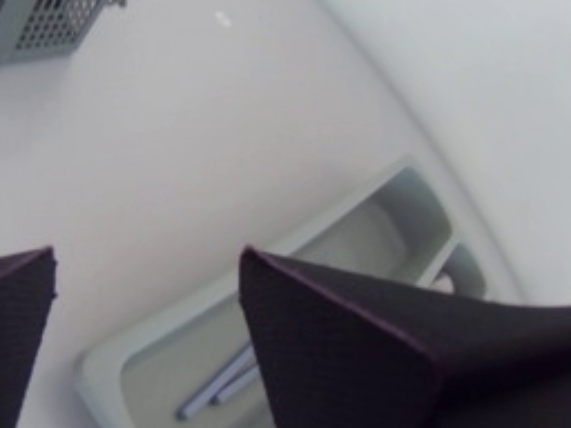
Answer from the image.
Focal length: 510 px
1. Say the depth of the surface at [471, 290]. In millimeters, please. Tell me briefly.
The surface at [471, 290] lies at roughly 447mm from the camera.
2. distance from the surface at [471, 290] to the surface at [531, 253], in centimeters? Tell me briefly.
A straight line from the surface at [471, 290] to the surface at [531, 253] would be 29.2cm long.
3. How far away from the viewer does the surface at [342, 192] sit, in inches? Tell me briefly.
From the viewpoint of this photo, the surface at [342, 192] is 18.2in away.
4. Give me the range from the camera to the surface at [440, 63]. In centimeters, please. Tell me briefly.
The distance between the lens and the surface at [440, 63] is 65.8cm.
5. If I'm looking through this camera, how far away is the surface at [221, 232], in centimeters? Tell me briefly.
Looking through the camera, the surface at [221, 232] is about 33.5cm away.
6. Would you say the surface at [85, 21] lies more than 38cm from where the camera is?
No.
